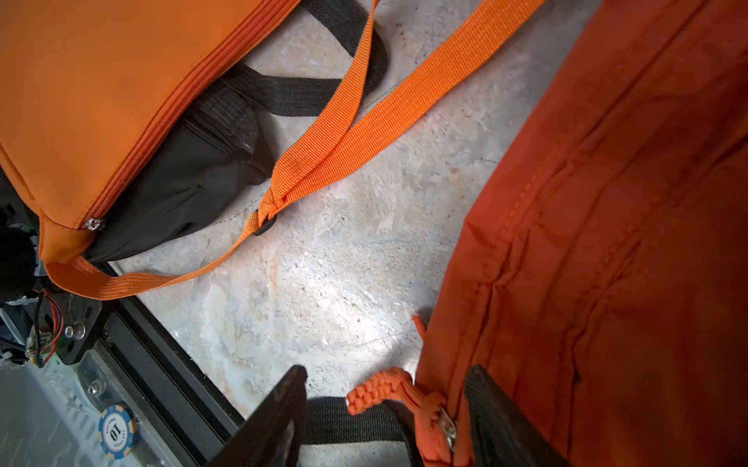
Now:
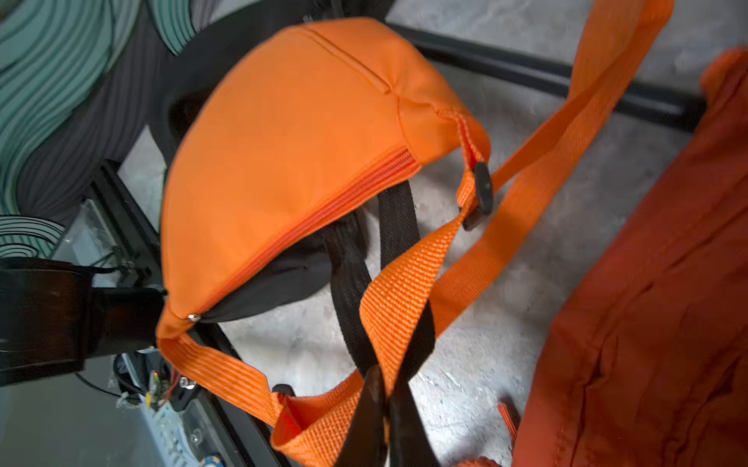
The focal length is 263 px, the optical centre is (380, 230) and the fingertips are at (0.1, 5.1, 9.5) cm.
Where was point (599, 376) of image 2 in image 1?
[507, 270]
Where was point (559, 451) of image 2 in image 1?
[460, 347]
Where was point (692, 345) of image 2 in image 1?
[601, 228]
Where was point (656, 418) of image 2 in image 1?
[559, 310]
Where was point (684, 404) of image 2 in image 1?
[587, 293]
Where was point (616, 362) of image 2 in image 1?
[525, 255]
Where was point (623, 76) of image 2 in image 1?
out of view
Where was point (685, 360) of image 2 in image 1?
[593, 245]
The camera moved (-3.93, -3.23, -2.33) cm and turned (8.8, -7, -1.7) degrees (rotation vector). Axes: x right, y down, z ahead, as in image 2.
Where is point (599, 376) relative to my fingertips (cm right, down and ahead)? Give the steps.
Same point in image 1: (507, 270)
Lens distortion: small, but non-square pixels can throw off triangulation
Estimated depth ≈ 14.3 cm
Right of the camera ≈ 11.9 cm
Down from the camera ≈ 7.4 cm
Offset = (right, down, depth) − fingertips = (11.9, 7.4, 14.3) − (0.1, 5.1, 9.5) = (11.8, 2.3, 4.8) cm
Would the fingertips close on that exact spot? no
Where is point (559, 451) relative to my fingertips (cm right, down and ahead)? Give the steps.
Same point in image 1: (460, 347)
Lens distortion: small
Corrected for the turn = (460, 347) rotated by (-8.8, 7, 1.7) degrees = (501, 410)
Shift in x = 501 − 559 = -58 px
Pixels from centre = 501 − 380 = 121 px
Depth = (focal length × move right − pixels from centre × move ahead) ÷ shift = (263 × (-3.93) − 121 × (-2.33)) ÷ (-58) = (-1033.59 − (-281.93)) ÷ (-58) = -751.66 ÷ (-58) = 13.0 cm
Right of the camera ≈ 8.9 cm
Down from the camera ≈ 10.3 cm
Offset = (right, down, depth) − fingertips = (8.9, 10.3, 13.0) − (0.1, 5.1, 9.5) = (8.8, 5.2, 3.5) cm
Would the fingertips close on that exact spot? no
